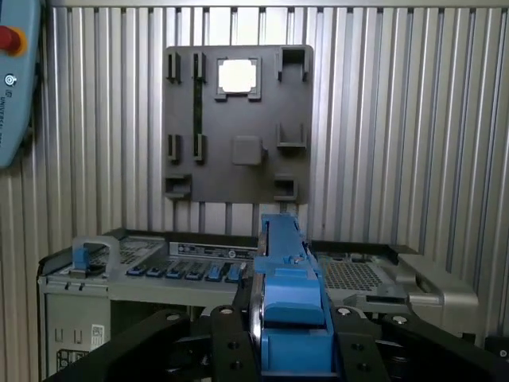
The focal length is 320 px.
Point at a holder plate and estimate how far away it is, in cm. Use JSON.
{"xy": [230, 179], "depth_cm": 44.6}
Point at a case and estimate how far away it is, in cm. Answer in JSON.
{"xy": [119, 274], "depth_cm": 31.7}
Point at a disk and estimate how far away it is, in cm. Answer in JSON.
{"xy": [290, 302], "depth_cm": 10.5}
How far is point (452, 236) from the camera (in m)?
0.437
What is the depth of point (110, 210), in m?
0.464
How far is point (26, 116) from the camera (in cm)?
42.9
